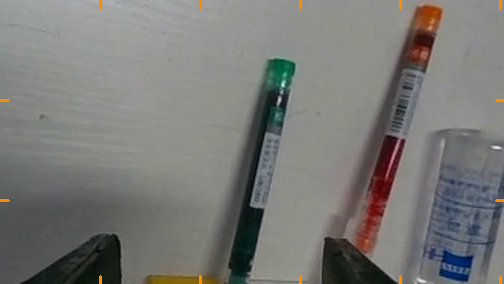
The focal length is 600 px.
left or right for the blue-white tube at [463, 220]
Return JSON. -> {"value": "right"}
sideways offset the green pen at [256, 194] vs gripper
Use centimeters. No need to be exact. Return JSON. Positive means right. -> {"right_cm": 1}
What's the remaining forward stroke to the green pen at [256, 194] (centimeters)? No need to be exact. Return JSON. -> {"value_cm": 6}
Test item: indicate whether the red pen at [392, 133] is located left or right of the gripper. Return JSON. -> {"value": "right"}
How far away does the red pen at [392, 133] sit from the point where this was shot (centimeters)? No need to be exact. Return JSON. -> {"value_cm": 26}
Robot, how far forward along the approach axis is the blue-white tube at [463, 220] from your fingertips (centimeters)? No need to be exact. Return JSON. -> {"value_cm": 8}
